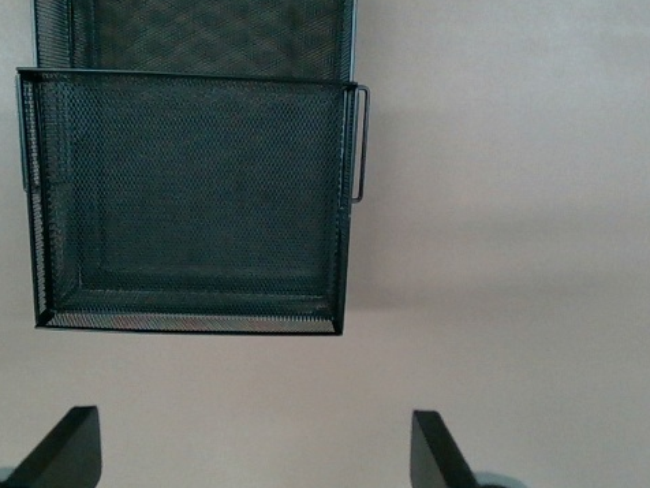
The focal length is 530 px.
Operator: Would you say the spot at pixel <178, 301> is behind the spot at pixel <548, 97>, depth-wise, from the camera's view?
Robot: no
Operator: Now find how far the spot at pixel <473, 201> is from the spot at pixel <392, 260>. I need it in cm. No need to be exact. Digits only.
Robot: 11
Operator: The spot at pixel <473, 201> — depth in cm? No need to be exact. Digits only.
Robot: 57
